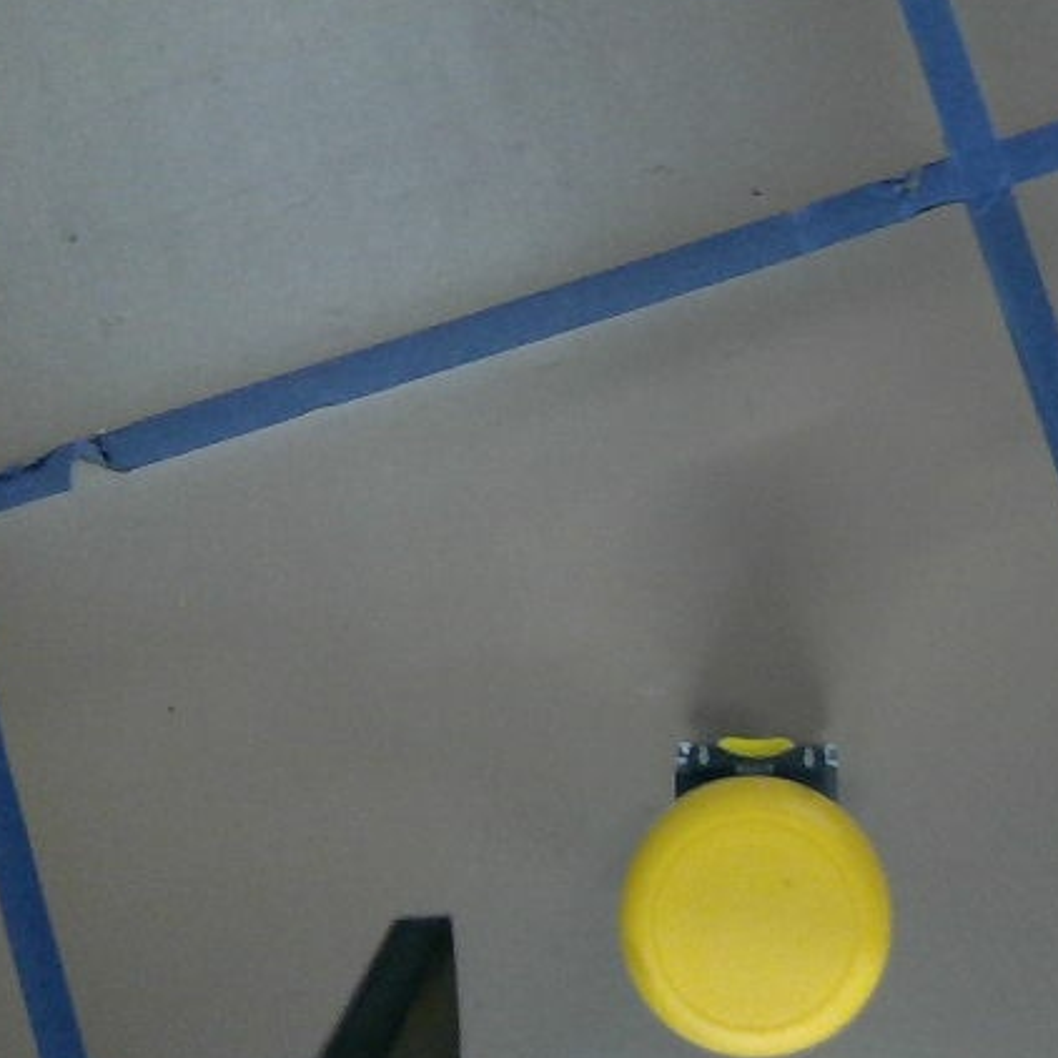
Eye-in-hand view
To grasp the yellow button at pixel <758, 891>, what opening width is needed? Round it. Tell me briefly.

Around 4 centimetres, I'd say.

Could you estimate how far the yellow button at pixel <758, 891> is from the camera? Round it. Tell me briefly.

Around 18 centimetres.

